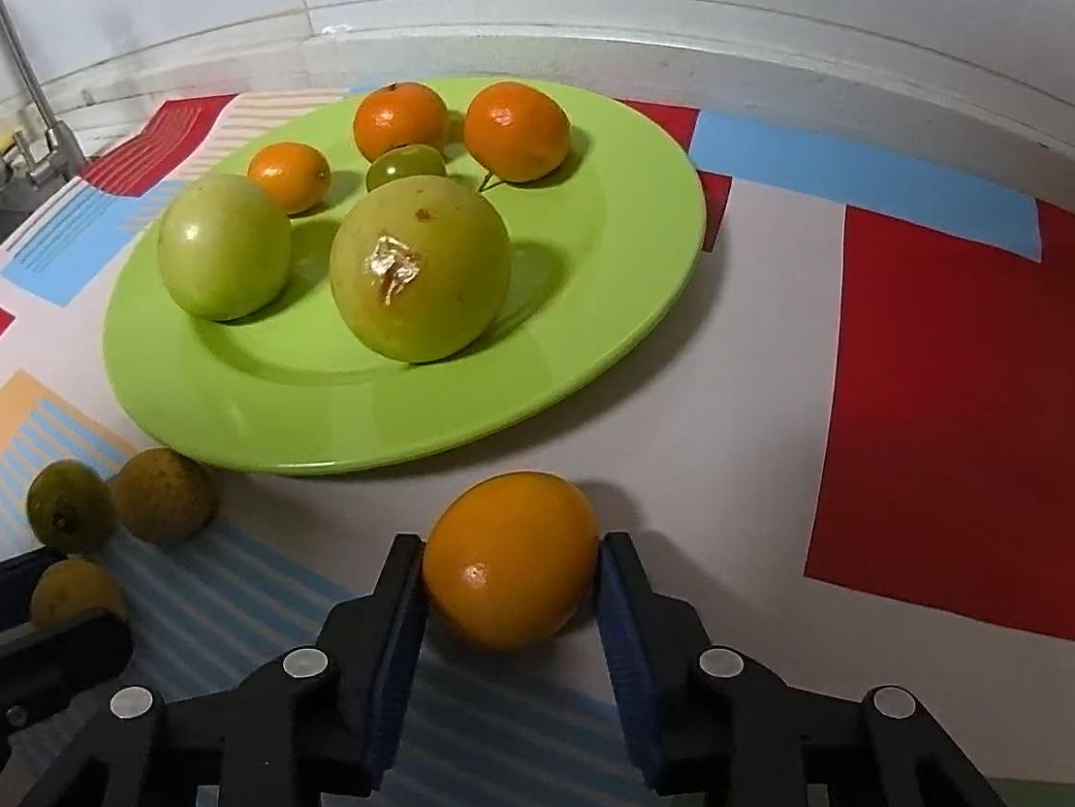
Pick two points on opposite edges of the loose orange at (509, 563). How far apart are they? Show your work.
True span ~ 3.5 cm
Endpoints: (496, 650), (523, 471)
Span in pixels = sqrt((523 - 496)**2 + (650 - 471)**2) = 181 px
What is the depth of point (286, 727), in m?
0.06
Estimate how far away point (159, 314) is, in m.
0.19
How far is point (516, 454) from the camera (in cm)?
15.1
